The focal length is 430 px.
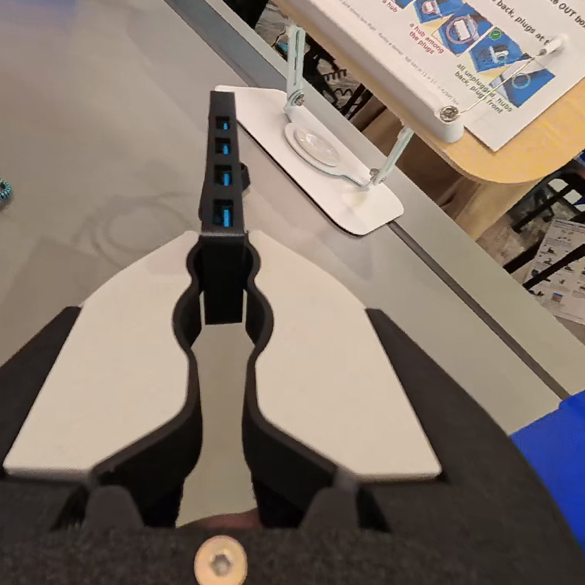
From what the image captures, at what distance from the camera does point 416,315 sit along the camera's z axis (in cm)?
39.7

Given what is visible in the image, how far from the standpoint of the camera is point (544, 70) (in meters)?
0.33

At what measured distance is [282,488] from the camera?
7.6 centimetres

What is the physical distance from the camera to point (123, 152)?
0.29 m

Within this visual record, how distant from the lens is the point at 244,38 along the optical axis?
0.62 metres

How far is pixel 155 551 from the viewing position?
0.164 feet

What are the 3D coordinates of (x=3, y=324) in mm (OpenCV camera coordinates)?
(-128, 14, 169)

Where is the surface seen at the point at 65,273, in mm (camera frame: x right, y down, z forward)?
(-119, -10, 203)

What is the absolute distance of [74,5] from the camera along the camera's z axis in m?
0.38

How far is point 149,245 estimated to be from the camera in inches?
9.86

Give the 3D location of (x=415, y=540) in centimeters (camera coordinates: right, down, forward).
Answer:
(1.5, 3.2, 6.1)

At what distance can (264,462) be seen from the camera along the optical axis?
75mm
